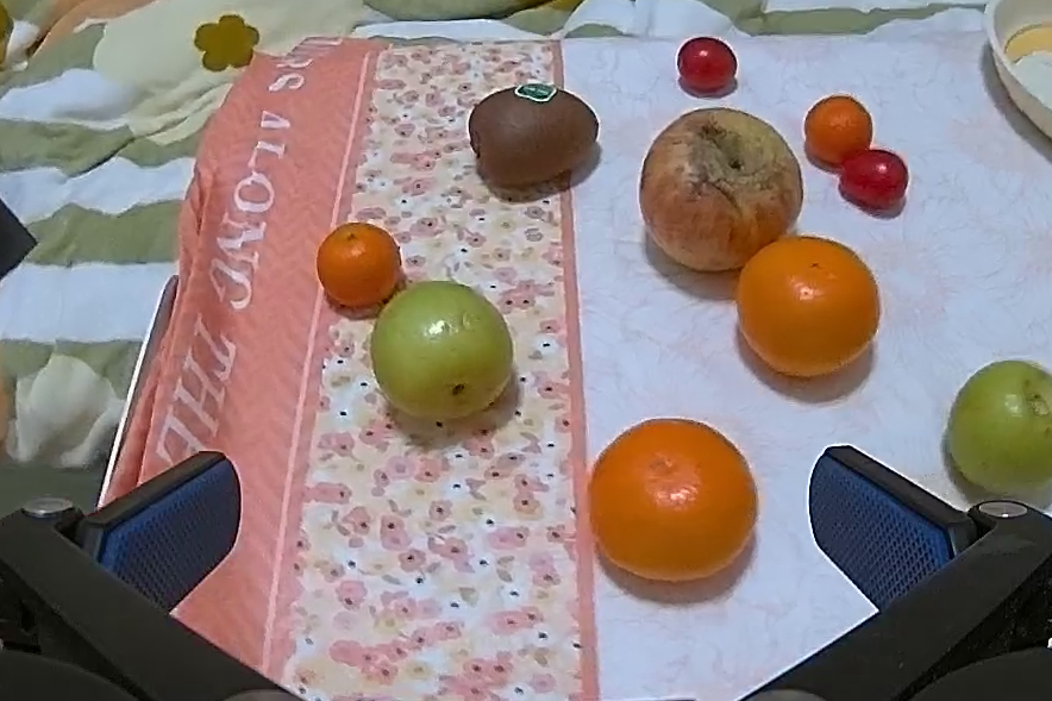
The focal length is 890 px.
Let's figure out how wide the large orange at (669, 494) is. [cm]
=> I'd put it at 5.7cm.
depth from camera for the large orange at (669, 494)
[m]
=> It's 0.281m away.
